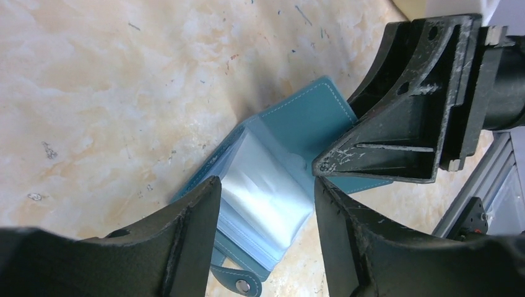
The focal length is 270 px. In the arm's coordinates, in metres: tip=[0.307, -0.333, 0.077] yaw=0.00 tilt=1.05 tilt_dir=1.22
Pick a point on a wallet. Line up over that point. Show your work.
Wallet: pixel (259, 162)
Where the gripper would land: (230, 180)
Error right in the picture ≈ 0.024 m
Error up in the picture ≈ 0.013 m
Picture right, in the arm's axes = (cos(yaw), sin(yaw)) = (cos(0.00), sin(0.00)) = (1.000, 0.000)
Picture up, in the arm's axes = (-sin(yaw), cos(yaw)) = (0.000, 1.000)
Move = error right × picture right + error up × picture up = 0.024 × (1.000, 0.000) + 0.013 × (0.000, 1.000) = (0.024, 0.013) m
Target = tip + move = (0.307, -0.333) + (0.024, 0.013) = (0.331, -0.320) m
Length of the move = √(0.024² + 0.013²) = 0.027 m
Lined up before the move (within 0.02 m)? 0.027 ≥ 0.02, so no
